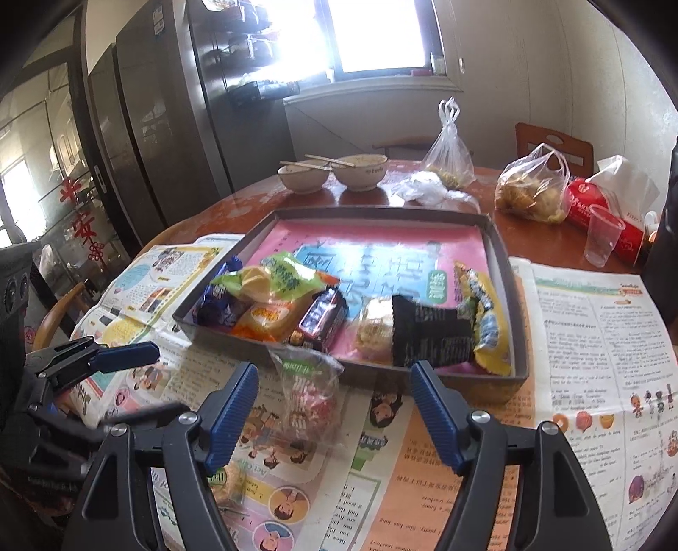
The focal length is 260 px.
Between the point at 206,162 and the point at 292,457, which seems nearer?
the point at 292,457

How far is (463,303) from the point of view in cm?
16.4

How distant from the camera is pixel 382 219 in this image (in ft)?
1.077

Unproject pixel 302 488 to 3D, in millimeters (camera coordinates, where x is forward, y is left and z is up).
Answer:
(134, 22, -124)

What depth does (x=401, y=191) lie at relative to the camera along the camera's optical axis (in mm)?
388

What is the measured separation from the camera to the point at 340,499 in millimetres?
126

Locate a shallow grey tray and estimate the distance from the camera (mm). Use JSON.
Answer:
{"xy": [506, 288], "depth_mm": 199}

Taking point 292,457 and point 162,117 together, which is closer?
point 292,457

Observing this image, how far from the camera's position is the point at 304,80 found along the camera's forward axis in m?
1.008

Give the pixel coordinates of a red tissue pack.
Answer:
[593, 199]

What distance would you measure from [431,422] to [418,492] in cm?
8.2

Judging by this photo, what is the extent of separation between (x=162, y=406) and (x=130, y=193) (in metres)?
1.531

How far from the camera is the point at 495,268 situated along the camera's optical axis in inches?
9.10

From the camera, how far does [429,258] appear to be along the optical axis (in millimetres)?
270

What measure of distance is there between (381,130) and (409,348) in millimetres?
1301

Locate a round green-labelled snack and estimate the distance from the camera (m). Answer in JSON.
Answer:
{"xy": [225, 477], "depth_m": 0.127}

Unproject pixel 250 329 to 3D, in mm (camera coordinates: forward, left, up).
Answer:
(204, 70, -27)

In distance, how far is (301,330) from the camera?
193 mm

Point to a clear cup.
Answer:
(602, 235)

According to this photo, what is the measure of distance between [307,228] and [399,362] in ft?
0.842

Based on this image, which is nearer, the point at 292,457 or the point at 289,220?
the point at 292,457
